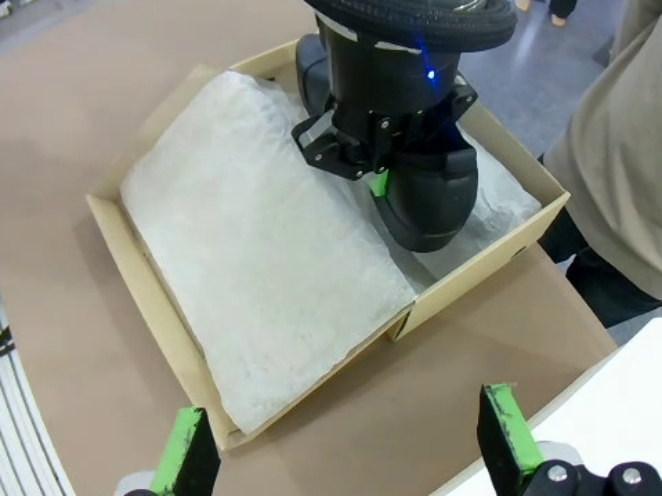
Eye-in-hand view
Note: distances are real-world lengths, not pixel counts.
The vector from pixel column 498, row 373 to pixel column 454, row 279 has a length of 5.8 inches.
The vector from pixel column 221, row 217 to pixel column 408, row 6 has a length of 13.6 inches.
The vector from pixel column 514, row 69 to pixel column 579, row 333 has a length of 74.2 inches.
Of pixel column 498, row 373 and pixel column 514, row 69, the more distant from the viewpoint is pixel column 514, row 69.
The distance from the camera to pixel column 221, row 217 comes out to 19.6 inches.
